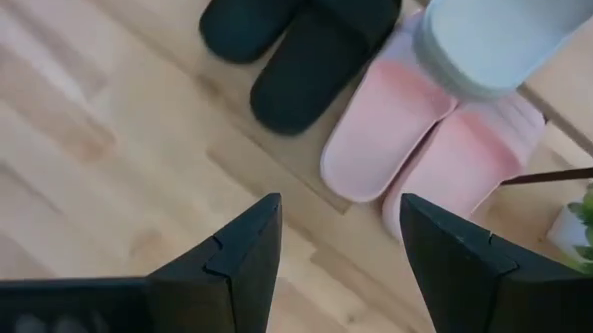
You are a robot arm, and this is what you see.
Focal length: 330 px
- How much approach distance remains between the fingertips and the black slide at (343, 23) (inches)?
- 10.3 in.
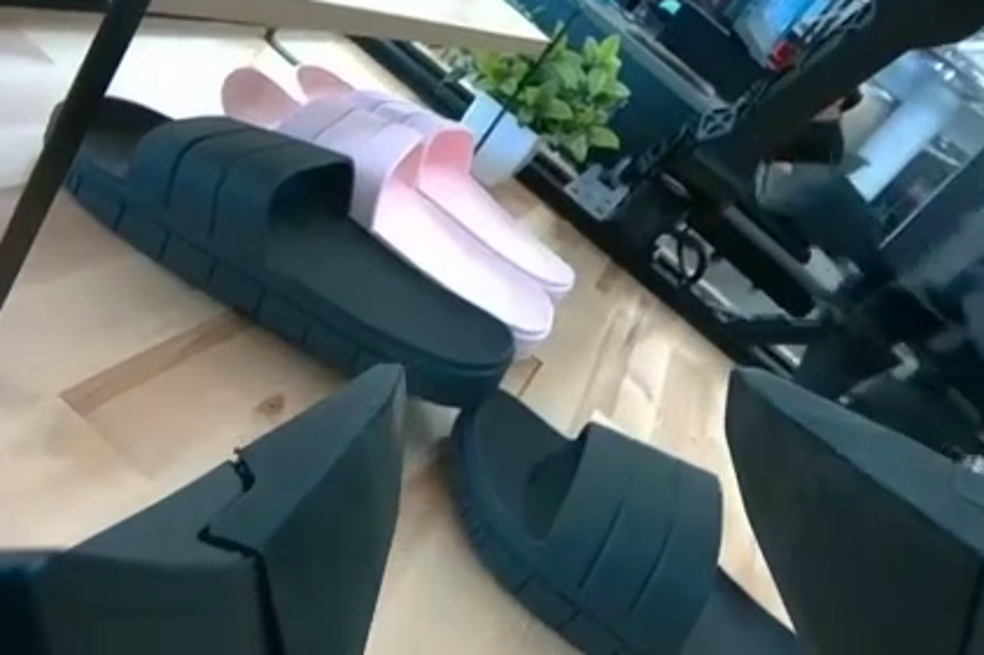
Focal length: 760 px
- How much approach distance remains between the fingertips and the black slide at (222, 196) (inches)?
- 8.9 in.
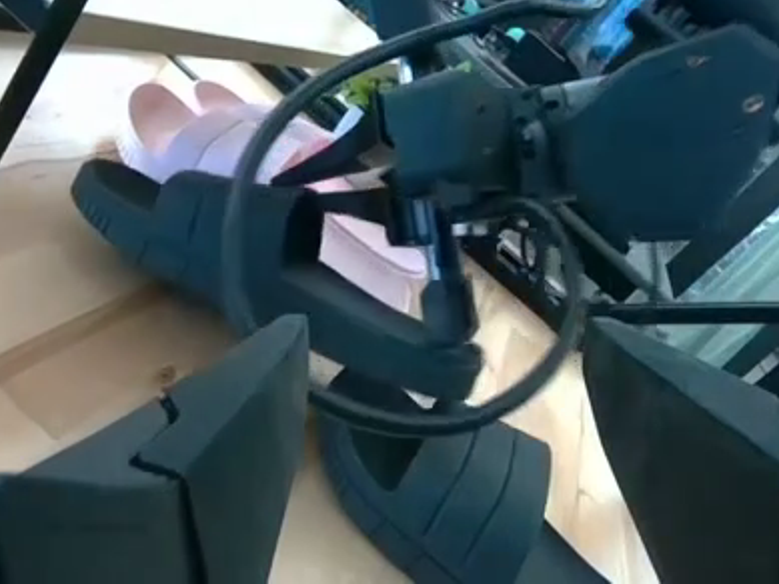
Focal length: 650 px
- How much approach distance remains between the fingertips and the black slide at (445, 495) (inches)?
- 6.1 in.
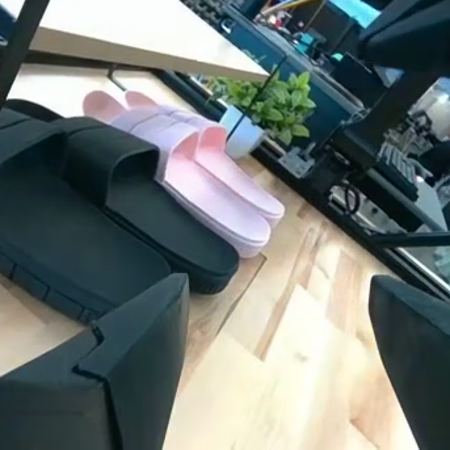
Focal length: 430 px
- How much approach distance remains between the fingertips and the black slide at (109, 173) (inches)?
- 8.7 in.
